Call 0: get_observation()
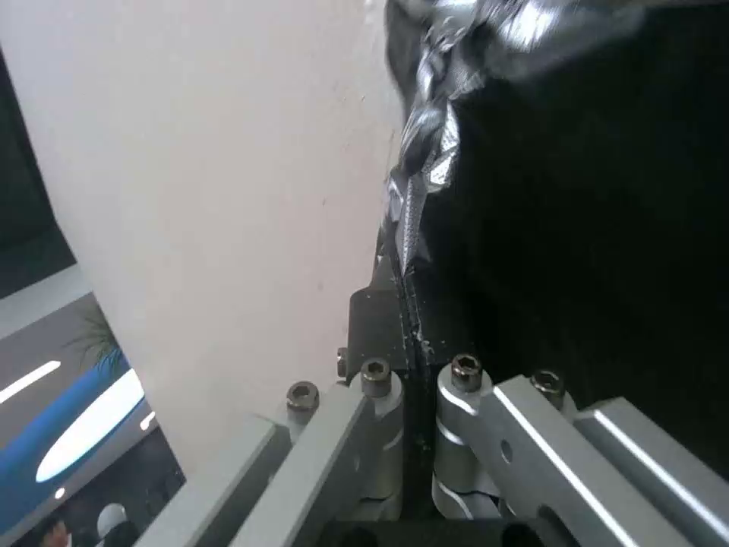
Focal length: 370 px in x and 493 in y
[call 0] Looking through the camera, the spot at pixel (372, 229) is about 277 millimeters away.
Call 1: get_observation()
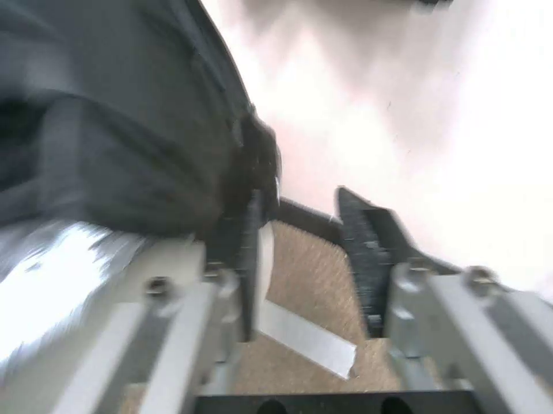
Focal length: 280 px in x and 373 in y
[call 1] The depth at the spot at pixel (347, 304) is 531 millimeters.
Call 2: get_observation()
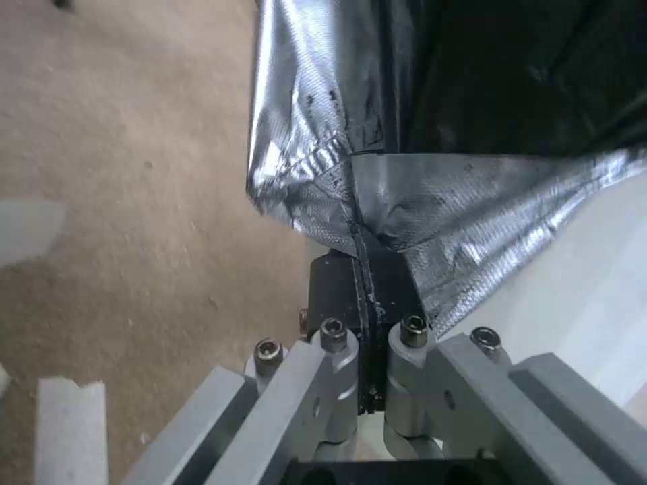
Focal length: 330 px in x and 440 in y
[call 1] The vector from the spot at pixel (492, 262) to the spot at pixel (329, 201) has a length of 294 millimeters.
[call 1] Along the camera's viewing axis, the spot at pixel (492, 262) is 476 millimeters out.
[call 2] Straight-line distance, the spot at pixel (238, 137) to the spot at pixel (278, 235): 214 millimeters.
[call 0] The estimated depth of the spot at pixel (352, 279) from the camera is 312 millimeters.
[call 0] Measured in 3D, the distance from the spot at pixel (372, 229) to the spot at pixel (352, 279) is 49 millimeters.
